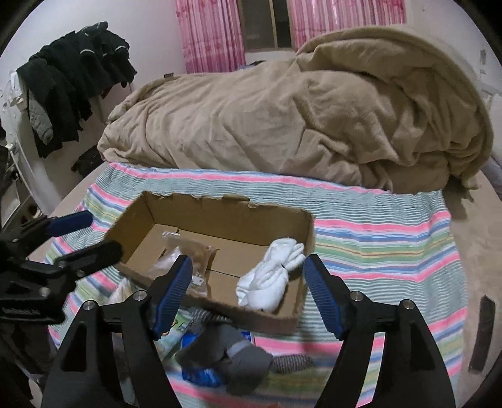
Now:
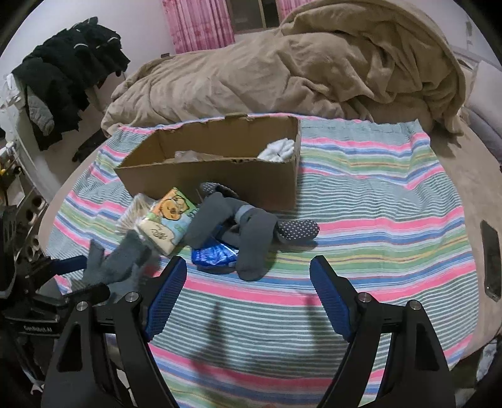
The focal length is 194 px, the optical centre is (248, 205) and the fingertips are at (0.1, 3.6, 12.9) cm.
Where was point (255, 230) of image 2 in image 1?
[248, 371]
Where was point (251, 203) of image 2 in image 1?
[246, 328]
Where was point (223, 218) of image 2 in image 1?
[215, 353]
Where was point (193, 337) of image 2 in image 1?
out of view
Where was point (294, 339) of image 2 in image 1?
out of view
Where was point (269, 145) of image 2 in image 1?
[274, 249]
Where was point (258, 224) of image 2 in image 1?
[250, 367]
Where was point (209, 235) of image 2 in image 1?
[200, 363]
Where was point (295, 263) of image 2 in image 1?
[289, 384]
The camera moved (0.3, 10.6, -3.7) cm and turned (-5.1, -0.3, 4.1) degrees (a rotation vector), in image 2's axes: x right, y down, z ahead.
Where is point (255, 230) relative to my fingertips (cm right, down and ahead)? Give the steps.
Same point in image 1: (248, 371)
Lens distortion: too large to triangulate
Estimated depth: about 16.3 cm
Right of the camera = (x - centre x) * depth / focal length = (255 - 248) * 16.3 / 194 = 0.6 cm
Down from the camera = (y - centre y) * depth / focal length = (230 - 205) * 16.3 / 194 = 2.1 cm
Offset = (right, down, depth) - fingertips = (0.6, 2.1, 16.3) - (0.1, 3.6, 12.9) = (0.5, -1.5, 3.4) cm
Between the fingers? no
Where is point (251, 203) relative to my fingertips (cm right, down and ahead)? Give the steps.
Same point in image 1: (246, 328)
Lens distortion: too large to triangulate
Estimated depth: about 21.7 cm
Right of the camera = (x - centre x) * depth / focal length = (251 - 248) * 21.7 / 194 = 0.3 cm
Down from the camera = (y - centre y) * depth / focal length = (203 - 205) * 21.7 / 194 = -0.2 cm
Offset = (right, down, depth) - fingertips = (0.3, -0.2, 21.7) - (0.1, 3.6, 12.9) = (0.2, -3.8, 8.8) cm
Between the fingers? no
